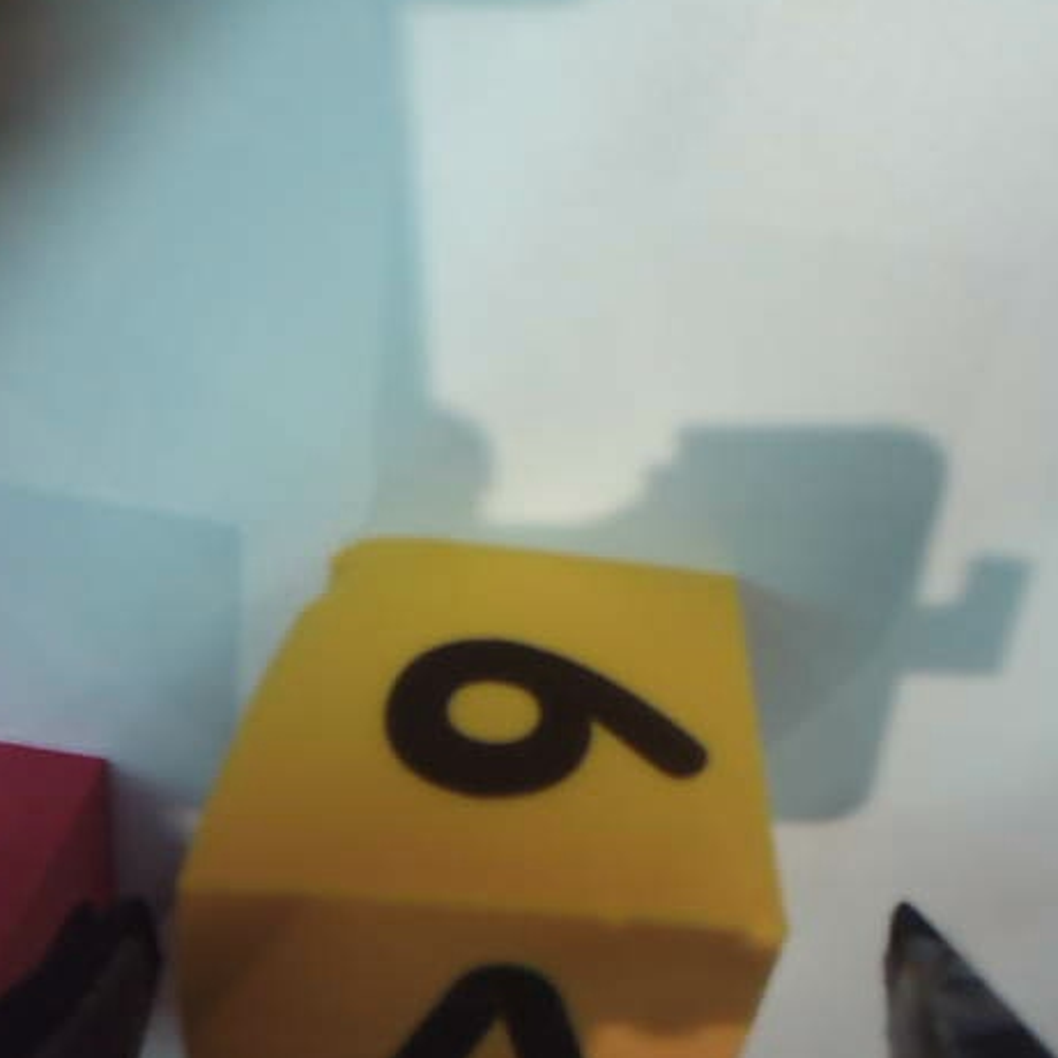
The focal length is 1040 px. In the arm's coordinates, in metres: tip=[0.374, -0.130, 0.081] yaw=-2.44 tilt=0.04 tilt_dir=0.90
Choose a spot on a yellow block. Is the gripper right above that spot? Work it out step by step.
Yellow block: pixel (488, 776)
Spot straight below the gripper: (515, 940)
Offset right in the picture: about -0.002 m
Offset up in the picture: about 0.015 m
Picture right, in the arm's axes = (cos(yaw), sin(yaw)) = (cos(-2.44), sin(-2.44)) = (-0.764, -0.645)
Picture up, in the arm's axes = (-sin(yaw), cos(yaw)) = (0.645, -0.764)
Move = offset right * picture right + offset up * picture up = -0.002 * (-0.764, -0.645) + 0.015 * (0.645, -0.764) = (0.011, -0.010) m
New position = tip + move = (0.374, -0.130) + (0.011, -0.010) = (0.385, -0.140) m
Length of the move = sqrt(0.011^2 + (-0.010)^2) = 0.015 m
Lined up (within 0.02 m)? 0.015 < 0.02, so yes
